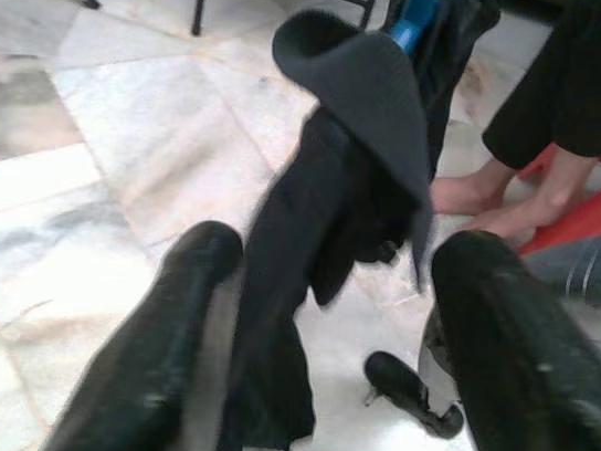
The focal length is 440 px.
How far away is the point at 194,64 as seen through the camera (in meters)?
1.06

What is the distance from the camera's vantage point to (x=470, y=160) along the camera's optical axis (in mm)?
1029

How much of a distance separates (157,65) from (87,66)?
154 millimetres

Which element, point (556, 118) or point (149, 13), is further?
point (149, 13)

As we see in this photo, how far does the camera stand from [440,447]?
710 millimetres

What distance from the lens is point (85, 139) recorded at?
0.92 meters

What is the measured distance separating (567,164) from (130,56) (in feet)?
3.11

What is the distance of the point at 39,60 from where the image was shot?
100.9cm

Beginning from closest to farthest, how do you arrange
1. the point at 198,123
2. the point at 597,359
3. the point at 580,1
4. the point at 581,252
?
the point at 597,359
the point at 581,252
the point at 580,1
the point at 198,123

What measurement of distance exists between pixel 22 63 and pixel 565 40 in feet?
3.53

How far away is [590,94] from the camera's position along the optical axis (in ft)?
2.07

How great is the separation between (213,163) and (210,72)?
0.856 feet

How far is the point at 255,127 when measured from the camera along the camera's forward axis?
99.8 centimetres

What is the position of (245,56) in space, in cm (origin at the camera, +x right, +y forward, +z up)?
(-13.5, 109.4, 41.5)

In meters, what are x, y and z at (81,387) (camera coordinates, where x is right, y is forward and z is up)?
(-0.033, 0.067, -0.025)

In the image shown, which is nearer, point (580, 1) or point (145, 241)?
point (580, 1)

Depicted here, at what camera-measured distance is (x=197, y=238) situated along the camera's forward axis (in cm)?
9.1

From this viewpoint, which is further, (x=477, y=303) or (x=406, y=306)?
(x=406, y=306)

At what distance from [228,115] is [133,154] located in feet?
0.74

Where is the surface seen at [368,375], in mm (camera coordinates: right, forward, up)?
(115, 746, -254)

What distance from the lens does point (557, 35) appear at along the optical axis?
2.172 ft

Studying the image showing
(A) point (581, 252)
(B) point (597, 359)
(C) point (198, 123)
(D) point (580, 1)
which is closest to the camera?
(B) point (597, 359)

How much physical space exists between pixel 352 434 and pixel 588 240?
1.720ft
